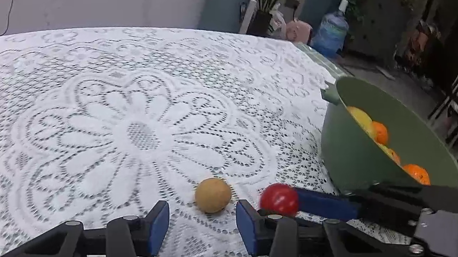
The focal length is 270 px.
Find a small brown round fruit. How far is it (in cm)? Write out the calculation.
Location: (213, 195)
Edge pixels: (194, 195), (231, 195)
Size in the image = 231 − 194 = 37 px
Physical size ≈ 2.6 cm
Depth = focal length × physical size ÷ size in the image = 270 × 2.6 ÷ 37 = 19.0 cm
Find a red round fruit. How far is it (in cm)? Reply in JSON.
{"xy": [280, 198], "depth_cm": 17.5}
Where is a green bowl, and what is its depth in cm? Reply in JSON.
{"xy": [355, 161], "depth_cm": 20.2}
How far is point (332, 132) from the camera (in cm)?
23.3
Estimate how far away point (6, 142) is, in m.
0.189
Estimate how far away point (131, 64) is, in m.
0.333
